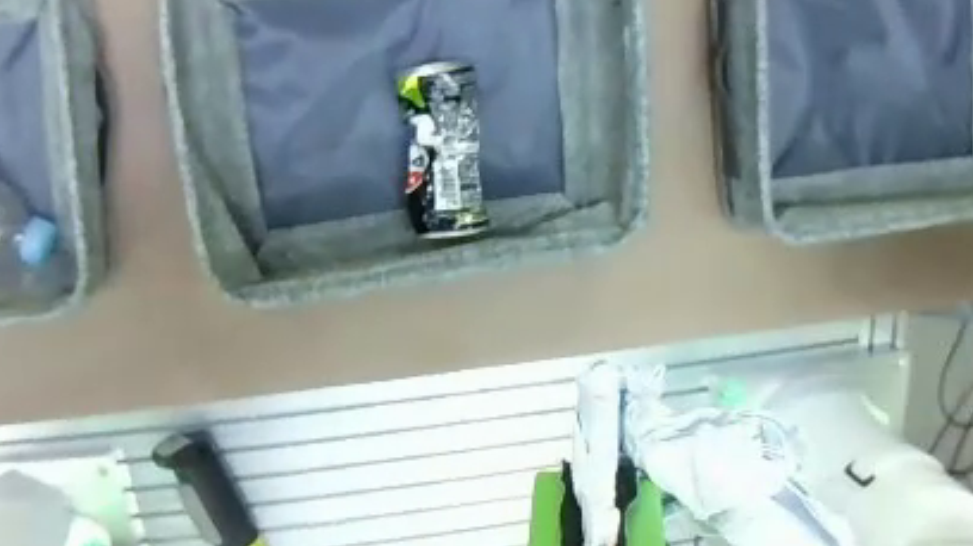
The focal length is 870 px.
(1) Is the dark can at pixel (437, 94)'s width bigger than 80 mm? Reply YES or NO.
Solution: NO
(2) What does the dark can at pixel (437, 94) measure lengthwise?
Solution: roughly 110 mm
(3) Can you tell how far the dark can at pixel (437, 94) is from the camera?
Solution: roughly 530 mm
